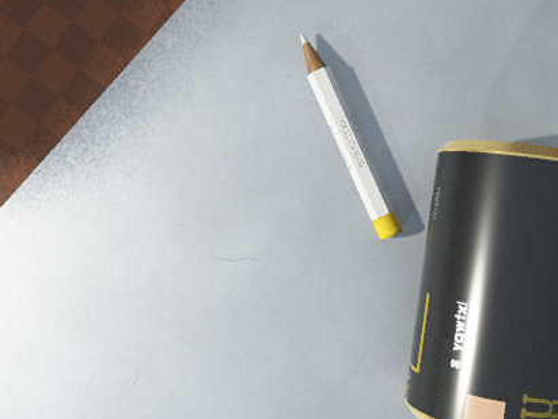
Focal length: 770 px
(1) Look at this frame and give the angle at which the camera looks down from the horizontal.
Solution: About 85 deg.
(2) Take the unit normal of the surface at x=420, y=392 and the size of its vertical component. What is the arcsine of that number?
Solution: About 25 deg.
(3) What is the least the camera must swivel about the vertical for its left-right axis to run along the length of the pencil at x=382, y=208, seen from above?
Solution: About 66 deg.
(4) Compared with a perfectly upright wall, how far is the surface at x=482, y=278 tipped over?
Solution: About 61 deg.
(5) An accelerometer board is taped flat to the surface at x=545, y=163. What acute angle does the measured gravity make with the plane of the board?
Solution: About 85 deg.
